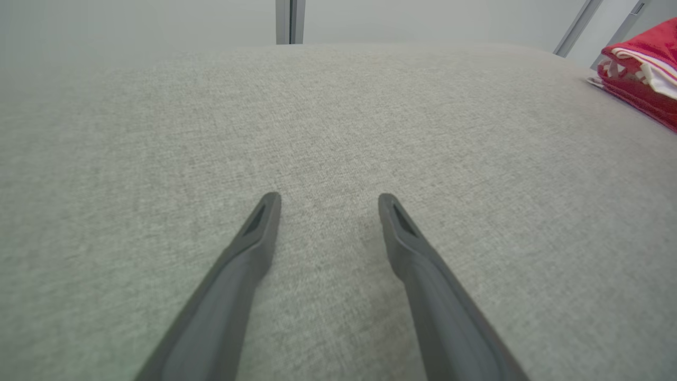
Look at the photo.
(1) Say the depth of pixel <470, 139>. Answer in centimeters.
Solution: 16.6cm.
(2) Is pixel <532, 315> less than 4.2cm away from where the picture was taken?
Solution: No.
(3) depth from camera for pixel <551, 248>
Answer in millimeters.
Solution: 117mm.
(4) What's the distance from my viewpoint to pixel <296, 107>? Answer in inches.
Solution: 6.6in.
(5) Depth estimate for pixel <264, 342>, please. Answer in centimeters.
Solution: 7.8cm.
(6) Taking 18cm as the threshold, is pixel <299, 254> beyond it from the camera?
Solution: No.
